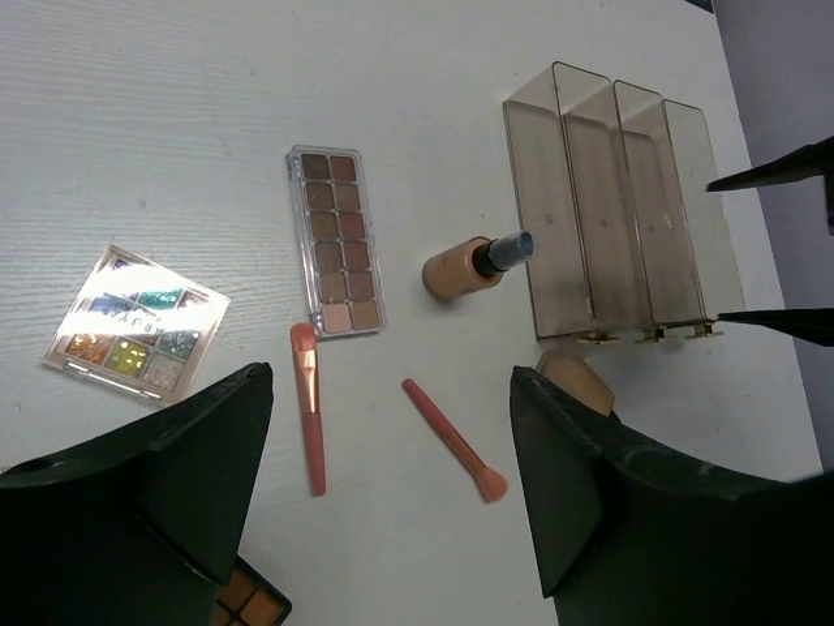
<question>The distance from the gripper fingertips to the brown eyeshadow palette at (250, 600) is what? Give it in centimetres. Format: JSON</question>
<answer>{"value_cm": 21.2}</answer>
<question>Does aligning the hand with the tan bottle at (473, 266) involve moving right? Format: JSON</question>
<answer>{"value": true}</answer>
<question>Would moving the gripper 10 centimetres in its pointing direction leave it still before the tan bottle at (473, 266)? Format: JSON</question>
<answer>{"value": true}</answer>
